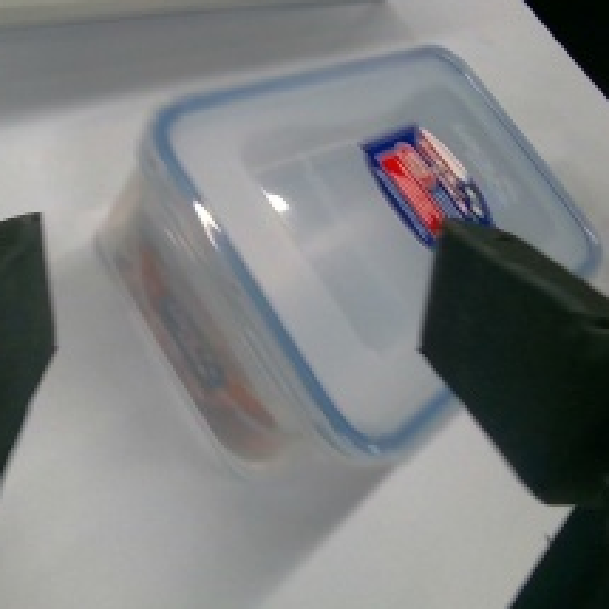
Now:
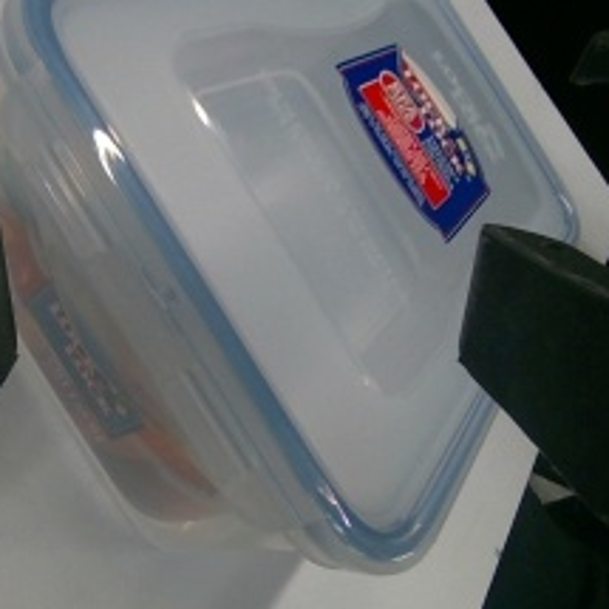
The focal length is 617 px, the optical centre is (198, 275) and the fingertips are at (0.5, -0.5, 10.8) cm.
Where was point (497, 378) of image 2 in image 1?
[449, 363]
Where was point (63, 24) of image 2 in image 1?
[174, 137]
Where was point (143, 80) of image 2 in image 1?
[221, 167]
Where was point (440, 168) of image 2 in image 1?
[446, 212]
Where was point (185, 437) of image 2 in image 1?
[248, 380]
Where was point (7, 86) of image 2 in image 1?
[143, 174]
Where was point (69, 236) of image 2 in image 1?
[180, 262]
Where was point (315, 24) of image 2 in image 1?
[347, 116]
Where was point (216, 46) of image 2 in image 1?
[270, 140]
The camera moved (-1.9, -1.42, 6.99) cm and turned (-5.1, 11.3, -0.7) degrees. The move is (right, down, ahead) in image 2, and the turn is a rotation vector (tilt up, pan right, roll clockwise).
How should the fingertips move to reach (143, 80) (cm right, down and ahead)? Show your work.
In image 1: (221, 167)
Lens distortion: small
Without the rotation = (221, 167) rotated by (5.1, -11.3, 0.7) degrees = (99, 107)
Shift in x = 99 - 143 = -44 px
Pixels from centre = 99 - 198 = -99 px
Depth = (focal length × move right - pixels from centre × move ahead) / shift = (617 × (-1.9) - (-99) × 6.99) / (-44) = (-1172.3 - (-692.01)) / (-44) = -480.29 / (-44) = 10.9 cm
Right of the camera = (x - centre x) × depth / focal length = (143 - 198) × 10.9 / 617 = -1.0 cm
Down from the camera = (y - centre y) × depth / focal length = (80 - 275) × 10.9 / 617 = -3.4 cm
Offset = (right, down, depth) - fingertips = (-1.0, -3.4, 10.9) - (0.5, -0.5, 10.8) = (-1.5, -2.9, 0.1) cm
Between the fingers? no
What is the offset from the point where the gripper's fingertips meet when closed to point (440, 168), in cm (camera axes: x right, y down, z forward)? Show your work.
In image 1: (446, 212)
Lens distortion: small
Without the rotation = (446, 212) rotated by (5.1, -11.3, 0.7) degrees = (317, 163)
Shift in x = 317 - 440 = -123 px
Pixels from centre = 317 - 198 = 119 px
Depth = (focal length × move right - pixels from centre × move ahead) / shift = (617 × (-1.9) - 119 × 6.99) / (-123) = (-1172.3 - 831.81) / (-123) = -2004.11 / (-123) = 16.3 cm
Right of the camera = (x - centre x) × depth / focal length = (440 - 198) × 16.3 / 617 = 6.4 cm
Down from the camera = (y - centre y) × depth / focal length = (168 - 275) × 16.3 / 617 = -2.8 cm
Offset = (right, down, depth) - fingertips = (6.4, -2.8, 16.3) - (0.5, -0.5, 10.8) = (5.9, -2.3, 5.5) cm
Between the fingers? no
